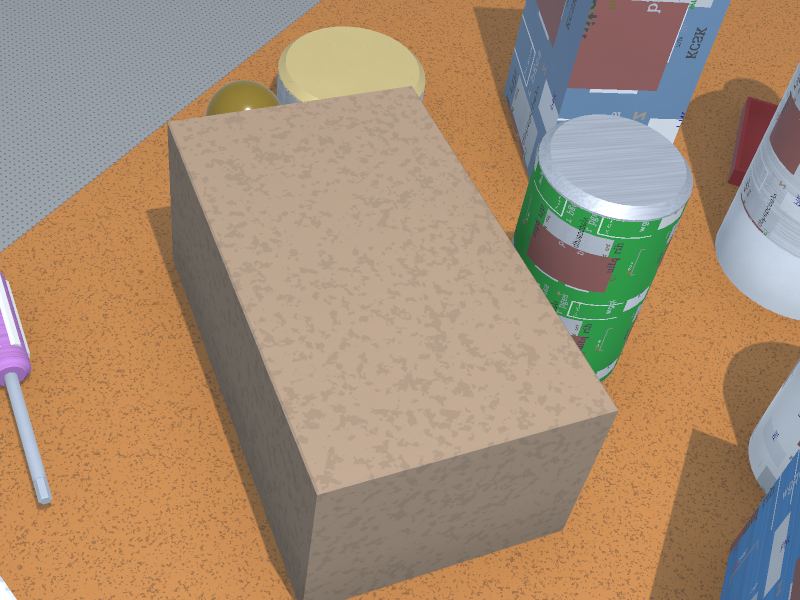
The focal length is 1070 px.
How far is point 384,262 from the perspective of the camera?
435mm

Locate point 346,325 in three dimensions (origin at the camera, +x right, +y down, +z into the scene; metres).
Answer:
(-0.020, 0.010, 0.410)

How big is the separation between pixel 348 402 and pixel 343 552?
5.8 cm

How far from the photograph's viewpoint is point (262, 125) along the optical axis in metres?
0.483

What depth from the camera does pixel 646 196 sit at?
17.03 inches

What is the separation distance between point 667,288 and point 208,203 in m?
0.260

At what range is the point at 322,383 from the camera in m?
0.390

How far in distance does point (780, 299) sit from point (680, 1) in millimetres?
164

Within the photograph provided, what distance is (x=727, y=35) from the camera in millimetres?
751

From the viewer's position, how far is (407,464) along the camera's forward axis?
1.217 ft

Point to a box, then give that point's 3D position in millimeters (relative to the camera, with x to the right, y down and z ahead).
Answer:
[376, 341], at (-9, 16, 406)

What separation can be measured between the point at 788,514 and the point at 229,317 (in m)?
0.228

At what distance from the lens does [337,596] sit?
0.425m

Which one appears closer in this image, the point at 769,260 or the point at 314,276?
the point at 314,276

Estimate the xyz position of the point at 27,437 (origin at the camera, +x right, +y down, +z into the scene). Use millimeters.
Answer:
(-156, 57, 447)

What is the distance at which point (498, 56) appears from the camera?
699 mm

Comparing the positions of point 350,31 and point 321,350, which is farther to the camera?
point 350,31
